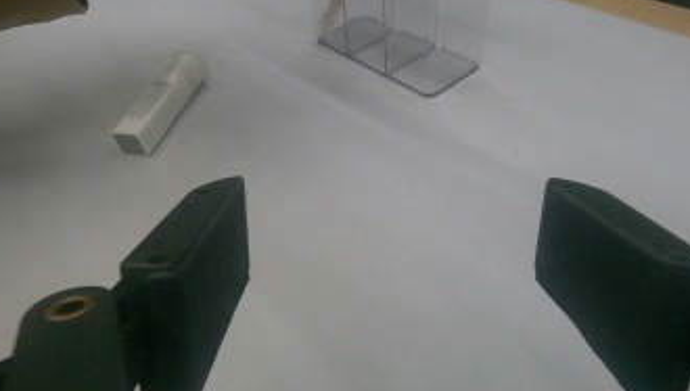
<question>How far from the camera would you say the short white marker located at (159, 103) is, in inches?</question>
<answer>11.4 in</answer>
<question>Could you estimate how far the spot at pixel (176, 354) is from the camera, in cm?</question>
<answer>6.8 cm</answer>
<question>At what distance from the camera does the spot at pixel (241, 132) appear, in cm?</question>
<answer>29.8 cm</answer>
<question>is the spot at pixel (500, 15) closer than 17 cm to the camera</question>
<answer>no</answer>
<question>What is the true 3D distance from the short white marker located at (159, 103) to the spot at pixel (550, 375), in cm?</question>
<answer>26.3 cm</answer>
